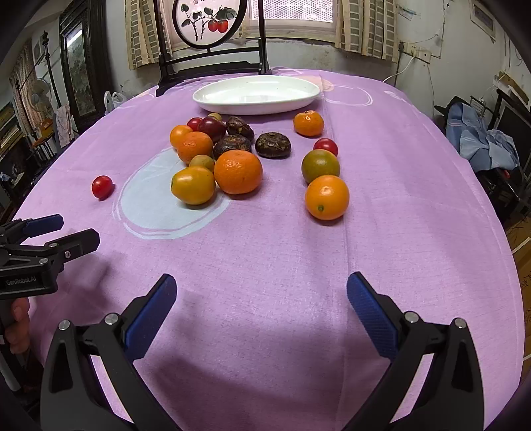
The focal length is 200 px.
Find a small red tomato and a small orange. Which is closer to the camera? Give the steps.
Small red tomato: pixel (327, 144), depth ≈ 21.1 cm
Small orange: pixel (327, 193), depth ≈ 14.9 cm
Depths: 14.9 < 21.1
Closer: small orange
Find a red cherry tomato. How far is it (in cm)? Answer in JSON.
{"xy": [194, 123], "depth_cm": 26.5}
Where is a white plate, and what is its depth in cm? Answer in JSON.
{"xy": [259, 94], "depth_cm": 39.6}
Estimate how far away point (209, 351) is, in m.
0.103
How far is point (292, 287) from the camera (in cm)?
13.1
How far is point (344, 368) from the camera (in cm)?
9.1
